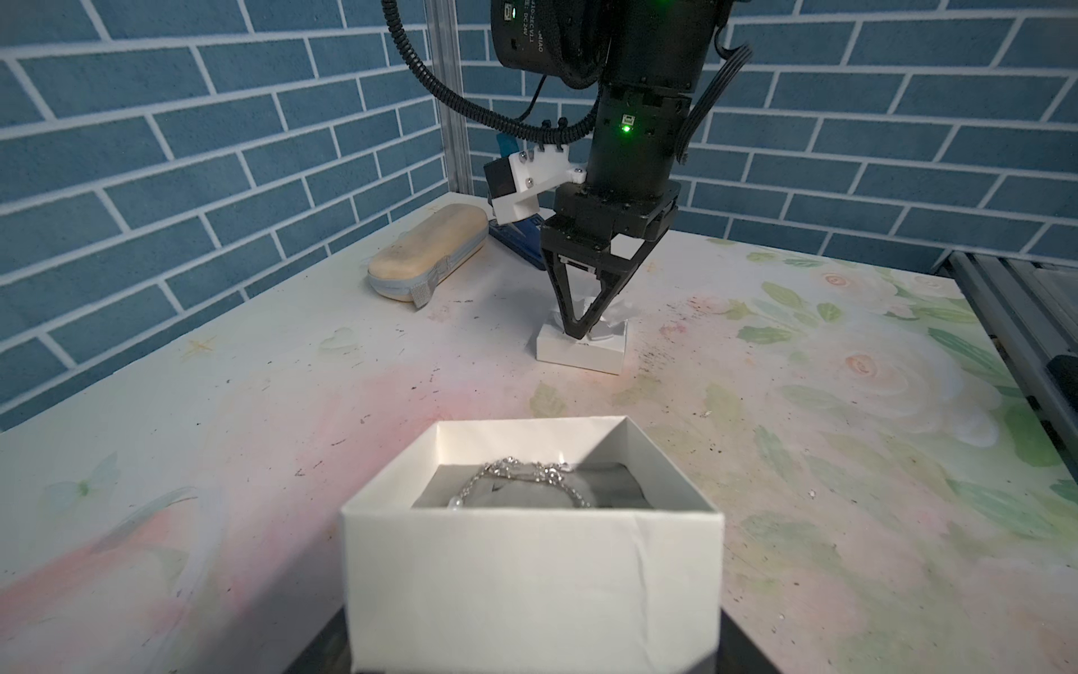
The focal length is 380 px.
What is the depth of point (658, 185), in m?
0.241
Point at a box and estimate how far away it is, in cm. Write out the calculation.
Position in the image: (499, 591)
Opposite edges: (343, 545), (722, 545)
Size in pixels = 722 − 343 = 379 px
True size ≈ 5.6 cm
Depth = focal length × true size ÷ size in pixels = 380 × 5.6 ÷ 379 = 5.6 cm
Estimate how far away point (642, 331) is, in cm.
36.5
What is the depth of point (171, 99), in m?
0.352
